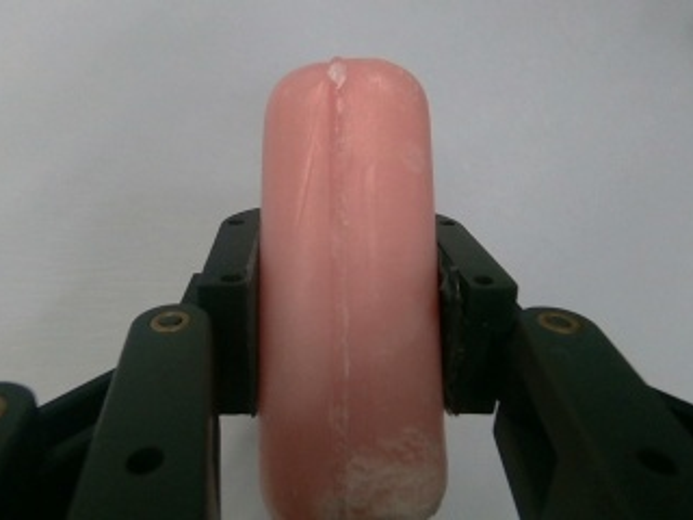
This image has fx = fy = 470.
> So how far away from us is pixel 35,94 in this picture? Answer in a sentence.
The photo places pixel 35,94 at a depth of 15.0 cm.
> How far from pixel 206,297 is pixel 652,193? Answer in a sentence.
The distance from pixel 652,193 to pixel 206,297 is 17.1 cm.
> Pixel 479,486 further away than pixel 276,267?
yes
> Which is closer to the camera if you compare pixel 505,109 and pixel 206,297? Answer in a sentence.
Of the two, pixel 505,109 and pixel 206,297, the one nearest the camera is pixel 206,297.
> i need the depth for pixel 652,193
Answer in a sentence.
The range from the camera to pixel 652,193 is 17.9 cm.
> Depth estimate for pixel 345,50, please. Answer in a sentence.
From the viewpoint of this photo, pixel 345,50 is 17.2 cm away.
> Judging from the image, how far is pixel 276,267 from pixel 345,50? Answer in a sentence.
The segment joining pixel 276,267 and pixel 345,50 has a length of 11.9 cm.
